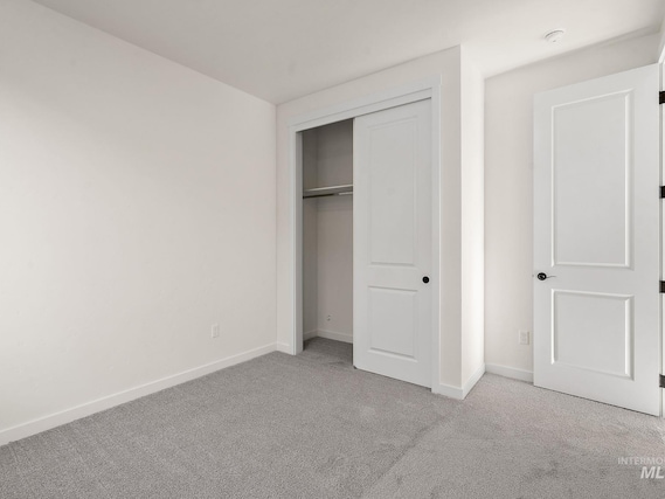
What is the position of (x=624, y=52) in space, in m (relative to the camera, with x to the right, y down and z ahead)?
(2.18, -1.47, 2.77)

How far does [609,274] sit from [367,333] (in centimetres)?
193

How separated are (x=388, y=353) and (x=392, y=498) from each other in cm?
158

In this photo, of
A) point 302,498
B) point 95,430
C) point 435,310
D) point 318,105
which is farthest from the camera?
point 318,105

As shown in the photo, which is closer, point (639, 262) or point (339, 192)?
point (639, 262)

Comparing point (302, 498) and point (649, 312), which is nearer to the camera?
point (302, 498)

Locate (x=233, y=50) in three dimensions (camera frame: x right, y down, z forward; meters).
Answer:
(-0.78, -1.55, 2.85)

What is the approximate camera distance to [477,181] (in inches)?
125

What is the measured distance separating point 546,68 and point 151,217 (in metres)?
3.44

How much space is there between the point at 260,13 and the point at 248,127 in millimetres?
1378

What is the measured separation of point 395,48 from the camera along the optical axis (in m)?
2.81

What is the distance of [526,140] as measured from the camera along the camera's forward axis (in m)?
3.15

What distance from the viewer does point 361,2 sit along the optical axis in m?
2.30

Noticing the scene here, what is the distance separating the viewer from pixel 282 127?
12.9 ft

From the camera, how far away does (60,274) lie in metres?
2.39

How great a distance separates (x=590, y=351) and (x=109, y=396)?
3.56 metres

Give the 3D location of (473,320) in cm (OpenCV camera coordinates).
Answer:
(119, 60, 311)

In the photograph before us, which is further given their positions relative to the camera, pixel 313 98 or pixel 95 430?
pixel 313 98

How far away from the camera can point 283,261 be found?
3974mm

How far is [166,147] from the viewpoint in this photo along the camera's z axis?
2984 mm

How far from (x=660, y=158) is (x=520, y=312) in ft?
4.88

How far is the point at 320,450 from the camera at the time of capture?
210 centimetres

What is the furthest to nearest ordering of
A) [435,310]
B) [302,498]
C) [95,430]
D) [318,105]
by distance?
[318,105], [435,310], [95,430], [302,498]
